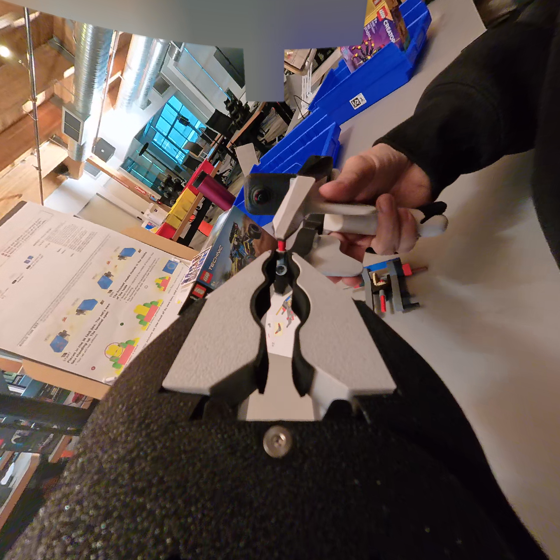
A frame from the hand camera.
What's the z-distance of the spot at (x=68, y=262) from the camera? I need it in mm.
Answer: 487 millimetres
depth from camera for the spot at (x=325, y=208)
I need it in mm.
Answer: 152 millimetres
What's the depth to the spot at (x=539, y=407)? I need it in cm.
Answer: 16.6 centimetres
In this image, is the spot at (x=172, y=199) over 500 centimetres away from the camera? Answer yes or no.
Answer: No
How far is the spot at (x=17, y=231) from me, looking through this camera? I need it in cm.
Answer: 50.1 centimetres
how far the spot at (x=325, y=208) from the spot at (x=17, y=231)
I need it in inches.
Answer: 27.0 inches
